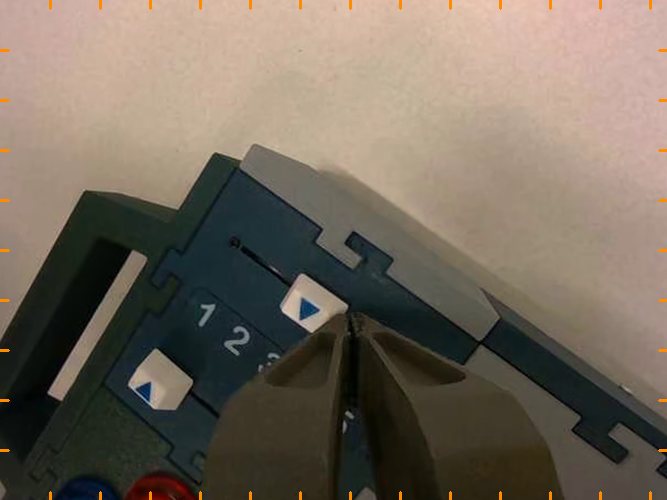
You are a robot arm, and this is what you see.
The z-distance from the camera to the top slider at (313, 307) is 16 centimetres.
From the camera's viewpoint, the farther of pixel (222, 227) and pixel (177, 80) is pixel (177, 80).
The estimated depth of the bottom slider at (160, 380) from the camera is 16 centimetres.
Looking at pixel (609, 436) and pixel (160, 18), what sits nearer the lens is pixel (609, 436).
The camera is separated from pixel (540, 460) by 7 centimetres.
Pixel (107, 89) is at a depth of 27 centimetres.
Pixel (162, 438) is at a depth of 17 centimetres.
